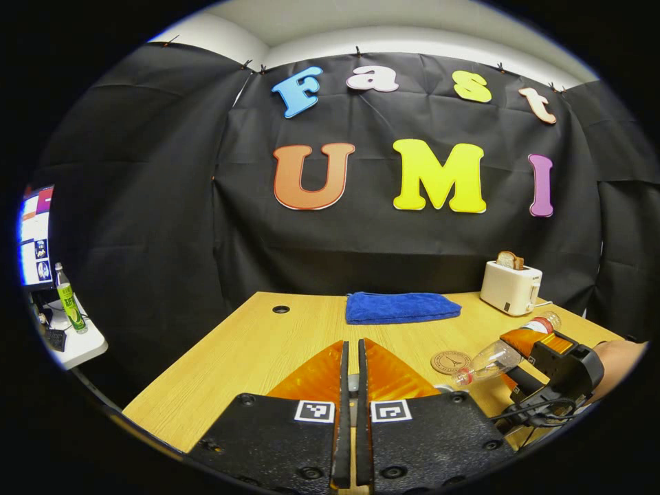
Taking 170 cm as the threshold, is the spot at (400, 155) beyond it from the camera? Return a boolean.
False
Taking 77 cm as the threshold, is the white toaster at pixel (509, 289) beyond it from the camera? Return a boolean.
False
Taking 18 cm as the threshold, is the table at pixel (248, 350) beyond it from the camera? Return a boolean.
True
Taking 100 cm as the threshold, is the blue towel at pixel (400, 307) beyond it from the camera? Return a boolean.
False
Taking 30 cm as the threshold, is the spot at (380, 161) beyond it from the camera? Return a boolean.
True
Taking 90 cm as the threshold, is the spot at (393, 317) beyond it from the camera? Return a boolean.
False
